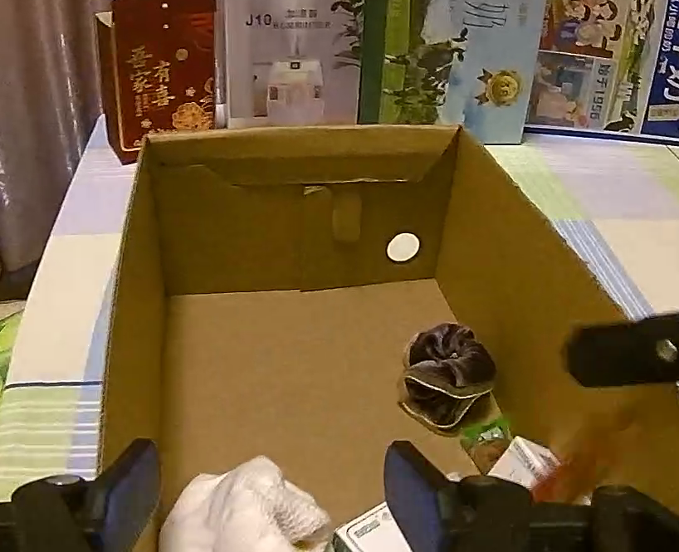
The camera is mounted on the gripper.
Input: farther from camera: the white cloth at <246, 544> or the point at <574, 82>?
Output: point at <574, 82>
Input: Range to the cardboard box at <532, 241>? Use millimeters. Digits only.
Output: 328
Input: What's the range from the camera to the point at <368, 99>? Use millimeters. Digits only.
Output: 631
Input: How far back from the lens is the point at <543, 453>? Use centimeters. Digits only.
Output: 29.9
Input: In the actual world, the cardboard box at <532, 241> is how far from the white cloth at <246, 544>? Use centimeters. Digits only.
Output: 21.5
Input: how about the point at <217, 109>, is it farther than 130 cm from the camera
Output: No.
